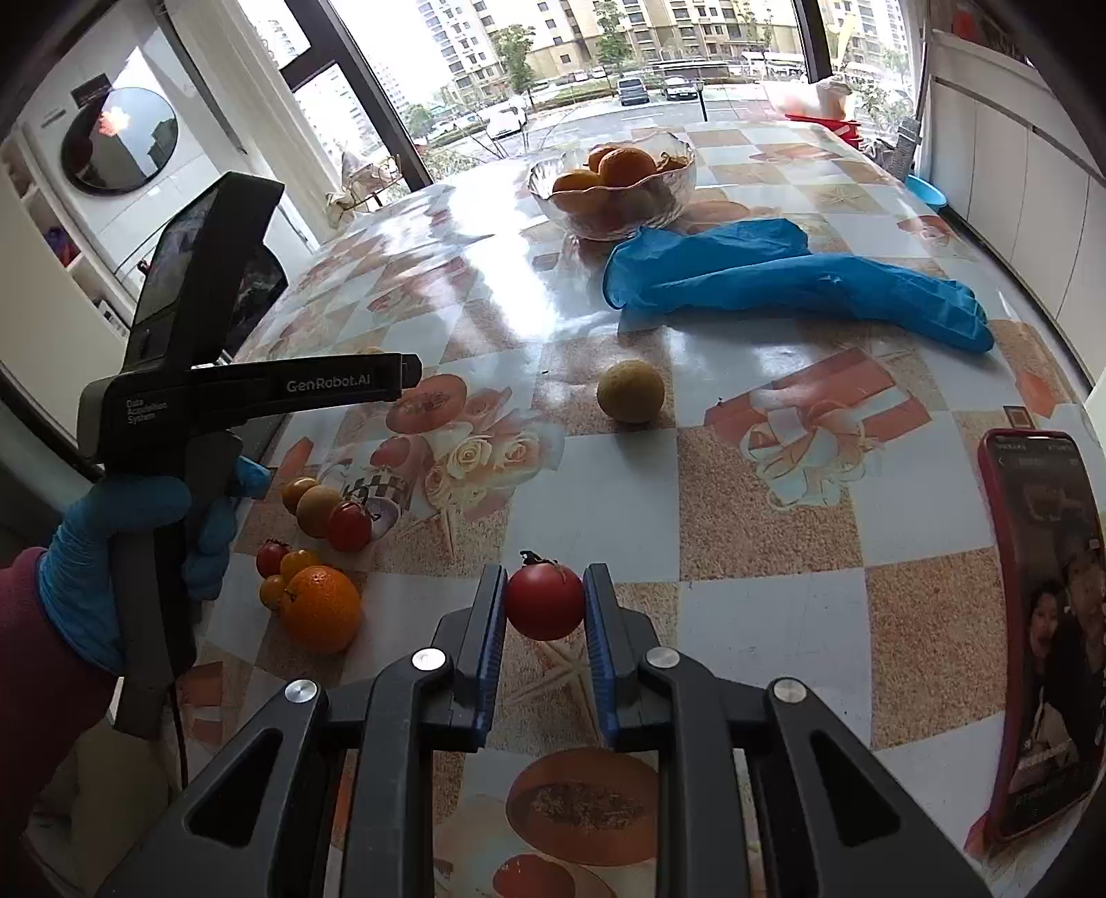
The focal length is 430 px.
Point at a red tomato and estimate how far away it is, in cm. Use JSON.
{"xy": [544, 600], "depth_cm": 10.6}
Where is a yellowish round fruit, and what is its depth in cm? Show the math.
Position in the image: (631, 391)
Endpoints: (616, 364), (647, 425)
Size in pixels = √((647 − 616)² + (425 − 364)²) = 68 px
Actual size ≈ 2.7 cm
Distance from the camera = focal length × actual size / size in pixels = 430 × 2.7 / 68 = 17.1 cm
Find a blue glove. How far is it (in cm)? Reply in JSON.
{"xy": [795, 277], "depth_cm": 16.0}
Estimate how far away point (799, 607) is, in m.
0.11
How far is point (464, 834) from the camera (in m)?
0.10
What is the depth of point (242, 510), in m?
0.24
